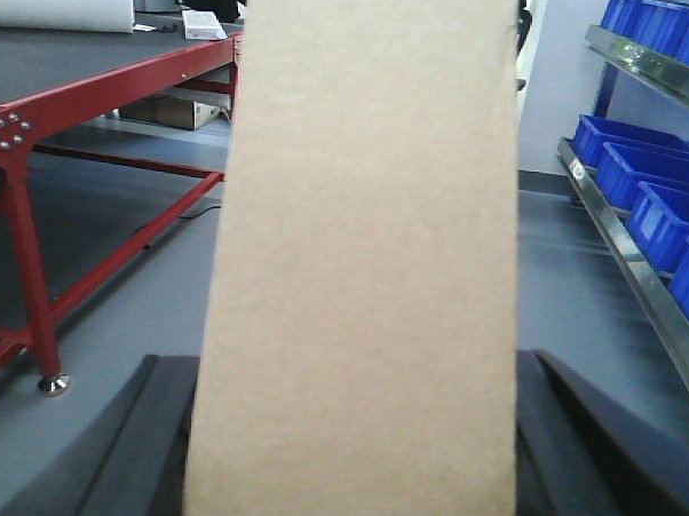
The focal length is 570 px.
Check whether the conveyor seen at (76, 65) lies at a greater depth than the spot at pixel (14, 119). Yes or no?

Yes.

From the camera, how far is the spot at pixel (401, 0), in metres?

0.087 metres.

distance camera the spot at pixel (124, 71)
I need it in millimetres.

1561 millimetres.

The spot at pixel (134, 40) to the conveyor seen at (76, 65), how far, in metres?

0.505 metres.

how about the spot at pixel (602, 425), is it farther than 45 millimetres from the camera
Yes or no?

Yes.

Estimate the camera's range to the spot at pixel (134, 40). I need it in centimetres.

199.8 centimetres.

